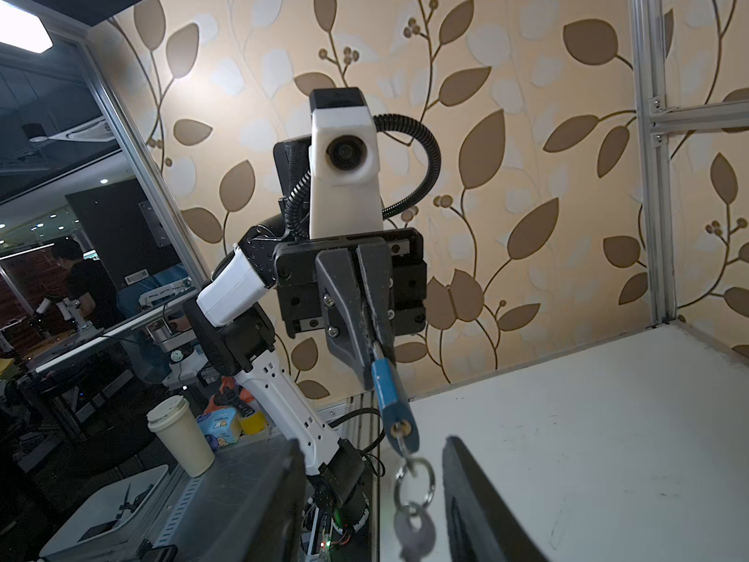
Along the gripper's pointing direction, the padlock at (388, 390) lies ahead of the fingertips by 2.7 centimetres.
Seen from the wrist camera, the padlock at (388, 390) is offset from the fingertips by 0.7 centimetres right.
